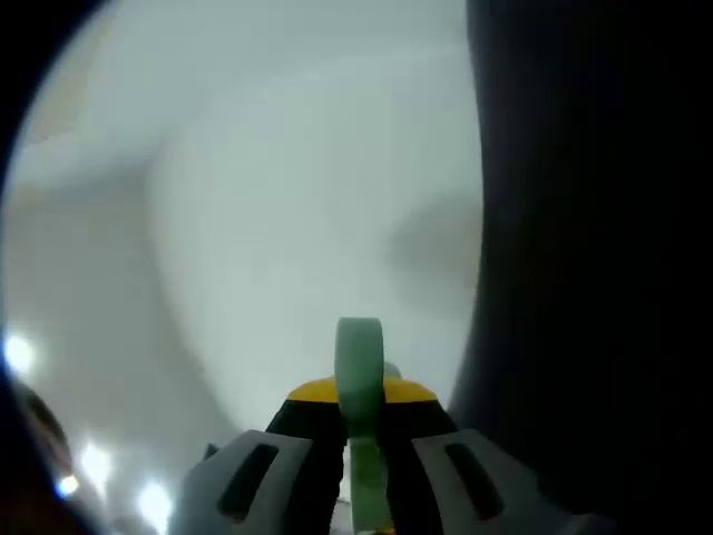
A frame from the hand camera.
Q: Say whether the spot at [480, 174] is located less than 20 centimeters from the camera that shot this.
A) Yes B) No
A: B
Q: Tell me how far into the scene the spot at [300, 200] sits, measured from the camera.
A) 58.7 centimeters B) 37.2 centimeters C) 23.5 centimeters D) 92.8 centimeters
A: A
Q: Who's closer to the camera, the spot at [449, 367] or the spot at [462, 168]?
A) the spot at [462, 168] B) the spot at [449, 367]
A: A
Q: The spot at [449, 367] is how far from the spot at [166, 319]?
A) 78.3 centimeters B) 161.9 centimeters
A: B
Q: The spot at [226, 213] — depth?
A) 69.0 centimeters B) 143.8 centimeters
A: A
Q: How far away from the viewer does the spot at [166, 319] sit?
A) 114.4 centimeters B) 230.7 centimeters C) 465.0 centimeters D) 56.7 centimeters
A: A
